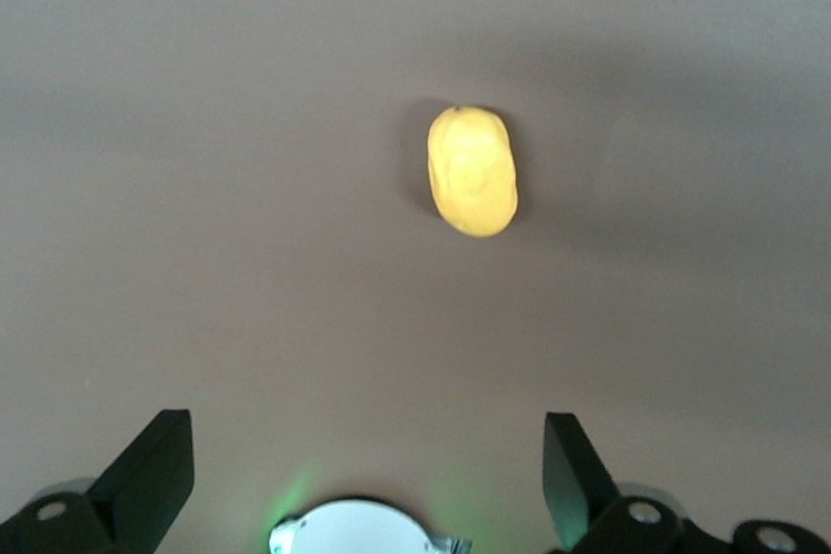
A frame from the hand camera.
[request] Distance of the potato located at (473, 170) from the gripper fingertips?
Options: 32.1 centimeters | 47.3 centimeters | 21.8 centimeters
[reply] 21.8 centimeters
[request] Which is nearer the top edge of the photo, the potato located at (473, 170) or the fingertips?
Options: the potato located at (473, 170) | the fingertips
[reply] the potato located at (473, 170)
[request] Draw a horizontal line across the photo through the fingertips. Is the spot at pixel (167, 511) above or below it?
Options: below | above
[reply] below
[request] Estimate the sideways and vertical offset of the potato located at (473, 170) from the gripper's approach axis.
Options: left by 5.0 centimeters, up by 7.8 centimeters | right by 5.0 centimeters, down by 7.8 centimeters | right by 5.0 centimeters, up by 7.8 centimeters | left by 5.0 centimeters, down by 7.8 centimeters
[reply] right by 5.0 centimeters, up by 7.8 centimeters
